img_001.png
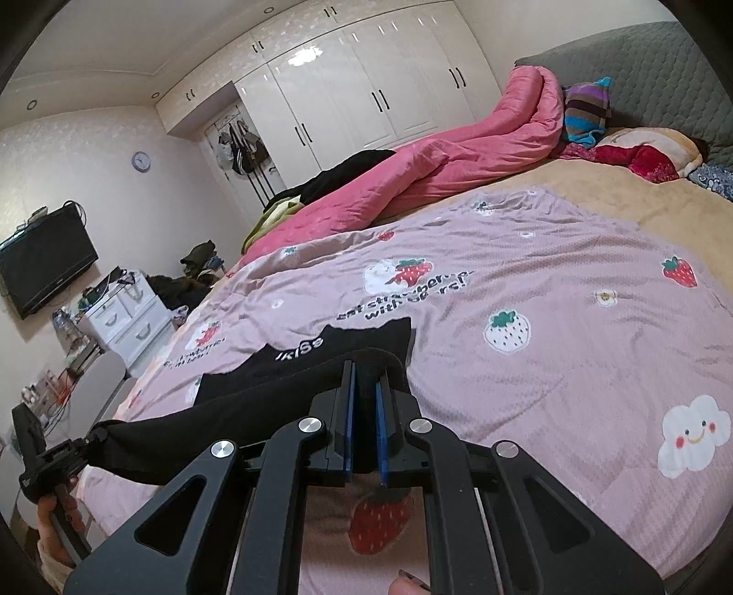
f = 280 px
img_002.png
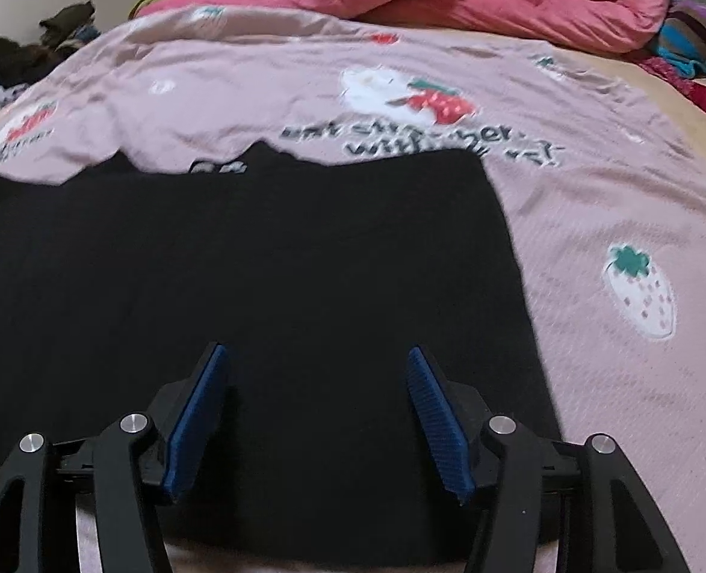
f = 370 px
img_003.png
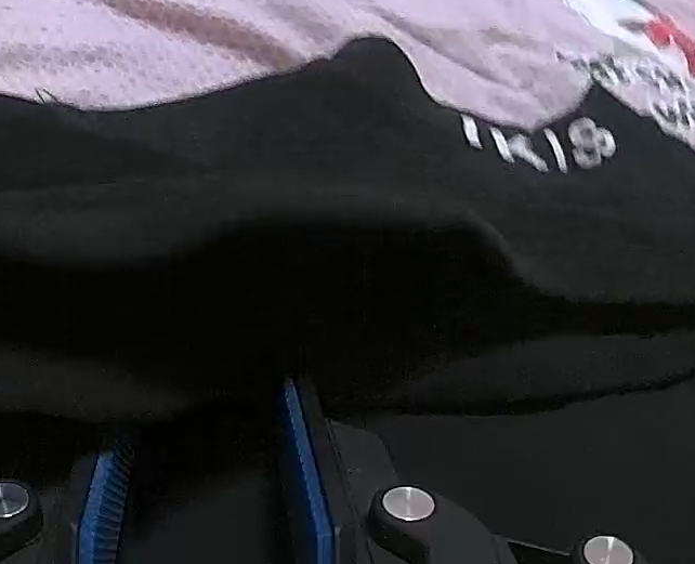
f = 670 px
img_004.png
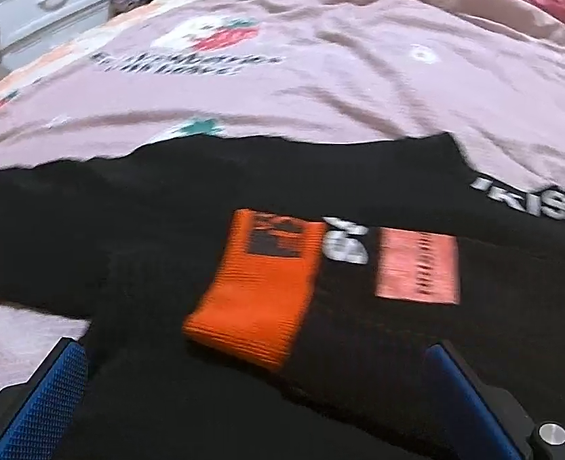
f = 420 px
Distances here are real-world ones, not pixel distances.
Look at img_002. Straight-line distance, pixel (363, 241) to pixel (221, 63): 38.9 centimetres.
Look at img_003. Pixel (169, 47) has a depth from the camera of 21.8 centimetres.
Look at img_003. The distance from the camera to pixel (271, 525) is 11.8 centimetres.
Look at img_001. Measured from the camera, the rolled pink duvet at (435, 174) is 95.5 centimetres away.
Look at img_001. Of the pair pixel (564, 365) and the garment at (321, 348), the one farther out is the garment at (321, 348).
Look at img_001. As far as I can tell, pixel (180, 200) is 236.2 centimetres from the camera.
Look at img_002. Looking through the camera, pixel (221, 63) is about 40.5 centimetres away.
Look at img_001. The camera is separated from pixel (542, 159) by 89.9 centimetres.
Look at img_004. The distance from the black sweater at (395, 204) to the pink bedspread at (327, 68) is 20.9 centimetres.
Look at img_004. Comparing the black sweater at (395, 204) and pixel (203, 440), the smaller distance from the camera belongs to pixel (203, 440).
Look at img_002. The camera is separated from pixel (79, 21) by 125.8 centimetres.
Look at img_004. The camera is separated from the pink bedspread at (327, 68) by 39.4 centimetres.
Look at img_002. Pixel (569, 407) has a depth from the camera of 14.3 centimetres.
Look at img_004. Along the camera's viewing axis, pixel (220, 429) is 15.7 centimetres out.
